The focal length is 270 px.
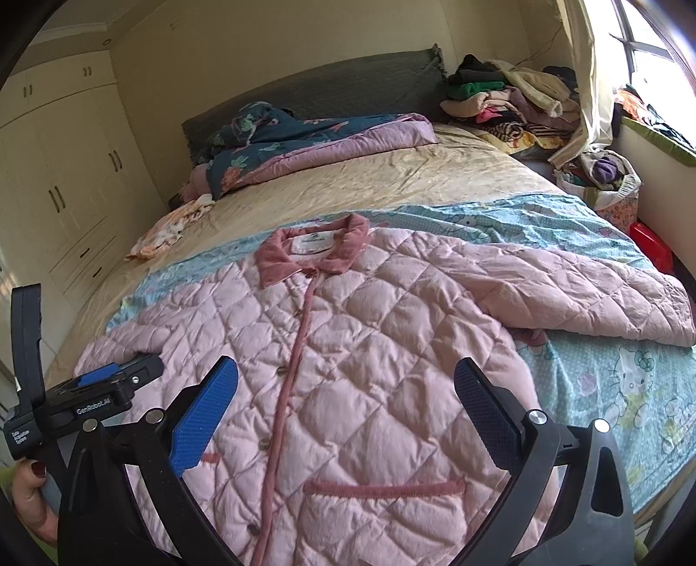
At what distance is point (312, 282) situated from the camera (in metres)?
0.448

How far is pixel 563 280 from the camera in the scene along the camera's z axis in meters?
0.286

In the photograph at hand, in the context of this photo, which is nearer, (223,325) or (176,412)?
(176,412)

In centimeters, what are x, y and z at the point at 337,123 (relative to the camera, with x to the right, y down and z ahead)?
(-4.7, -87.2, 125.4)

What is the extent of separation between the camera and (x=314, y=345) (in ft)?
1.107

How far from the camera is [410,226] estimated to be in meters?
0.549

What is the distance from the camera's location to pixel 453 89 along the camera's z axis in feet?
4.454

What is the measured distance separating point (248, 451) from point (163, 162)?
294.3cm

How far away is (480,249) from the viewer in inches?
15.44

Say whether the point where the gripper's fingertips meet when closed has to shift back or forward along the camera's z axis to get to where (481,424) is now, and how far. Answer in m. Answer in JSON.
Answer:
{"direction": "back", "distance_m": 0.048}

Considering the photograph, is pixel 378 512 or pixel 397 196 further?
pixel 397 196

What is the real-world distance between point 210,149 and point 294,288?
1.559 metres

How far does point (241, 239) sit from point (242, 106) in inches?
66.07

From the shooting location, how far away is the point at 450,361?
26.1 cm

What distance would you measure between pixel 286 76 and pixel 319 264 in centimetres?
205.3

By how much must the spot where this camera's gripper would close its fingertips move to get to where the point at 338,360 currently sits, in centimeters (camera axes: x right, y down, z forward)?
(-1.0, 5.2, 17.9)

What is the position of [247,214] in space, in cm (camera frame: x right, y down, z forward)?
(-35.7, -25.7, 90.3)

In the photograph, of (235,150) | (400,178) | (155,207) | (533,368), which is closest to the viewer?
(533,368)

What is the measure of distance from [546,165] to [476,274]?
150.9 centimetres

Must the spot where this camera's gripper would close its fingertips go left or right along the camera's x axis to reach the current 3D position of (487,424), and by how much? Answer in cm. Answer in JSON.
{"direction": "right", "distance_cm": 5.0}

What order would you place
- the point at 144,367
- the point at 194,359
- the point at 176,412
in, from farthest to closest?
the point at 194,359 > the point at 144,367 > the point at 176,412

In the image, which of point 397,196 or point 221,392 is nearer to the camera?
point 221,392

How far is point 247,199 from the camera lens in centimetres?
109.7

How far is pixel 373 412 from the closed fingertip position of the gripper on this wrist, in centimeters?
14.7

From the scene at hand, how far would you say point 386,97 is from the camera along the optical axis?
1583mm

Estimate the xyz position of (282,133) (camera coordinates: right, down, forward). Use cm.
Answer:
(-36.6, -87.0, 132.1)

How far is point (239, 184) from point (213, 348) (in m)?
1.149
